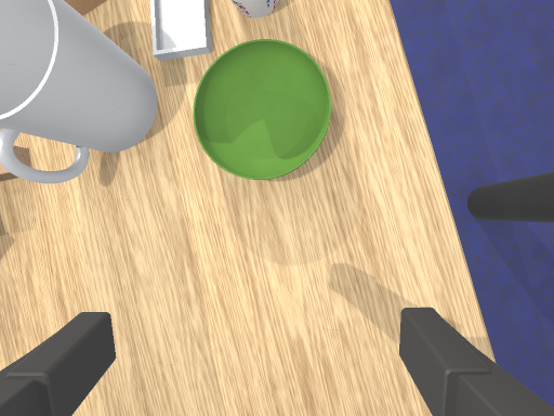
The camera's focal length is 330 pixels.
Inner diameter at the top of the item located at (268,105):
11 cm
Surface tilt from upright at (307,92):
60°
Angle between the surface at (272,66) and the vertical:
57°
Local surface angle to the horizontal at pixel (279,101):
0°
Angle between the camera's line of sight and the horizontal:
80°
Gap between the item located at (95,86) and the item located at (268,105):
5 cm
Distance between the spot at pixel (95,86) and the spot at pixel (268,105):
13 cm
